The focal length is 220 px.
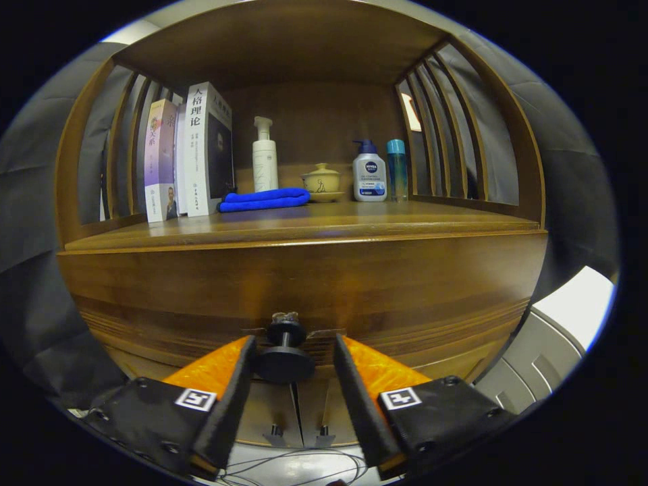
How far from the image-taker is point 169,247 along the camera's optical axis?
4.93 inches

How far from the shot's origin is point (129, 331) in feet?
0.44

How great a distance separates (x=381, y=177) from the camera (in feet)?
1.27

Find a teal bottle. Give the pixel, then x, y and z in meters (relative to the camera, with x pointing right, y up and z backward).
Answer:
[397, 169], at (0.144, 0.163, -0.389)

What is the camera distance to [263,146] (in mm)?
342

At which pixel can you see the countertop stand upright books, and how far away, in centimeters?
[192,151], 24.9 centimeters

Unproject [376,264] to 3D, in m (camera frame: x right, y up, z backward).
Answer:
(0.034, -0.016, -0.139)

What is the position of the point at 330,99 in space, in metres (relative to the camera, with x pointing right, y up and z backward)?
(0.028, 0.390, -0.419)

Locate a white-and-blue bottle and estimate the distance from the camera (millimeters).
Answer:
[369, 174], 383 millimeters

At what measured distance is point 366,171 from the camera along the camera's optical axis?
38.2 cm

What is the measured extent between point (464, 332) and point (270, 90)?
623mm

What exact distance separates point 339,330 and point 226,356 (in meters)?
0.08

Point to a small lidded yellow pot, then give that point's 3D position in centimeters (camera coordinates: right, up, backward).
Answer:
(321, 181), at (-0.2, 12.3, -37.7)

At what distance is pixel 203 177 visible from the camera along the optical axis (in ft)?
0.87

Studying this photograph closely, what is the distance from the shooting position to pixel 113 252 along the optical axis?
11.9cm

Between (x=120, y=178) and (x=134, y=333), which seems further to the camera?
(x=120, y=178)

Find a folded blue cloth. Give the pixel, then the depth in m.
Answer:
(265, 199), 0.311 m

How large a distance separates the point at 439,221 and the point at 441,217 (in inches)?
1.12

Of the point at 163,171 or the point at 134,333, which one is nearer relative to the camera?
the point at 134,333

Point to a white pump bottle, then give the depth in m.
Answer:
[265, 156], 0.346 m

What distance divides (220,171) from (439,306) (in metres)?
0.38

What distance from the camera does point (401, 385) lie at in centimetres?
7.6

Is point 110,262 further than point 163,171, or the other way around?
point 163,171
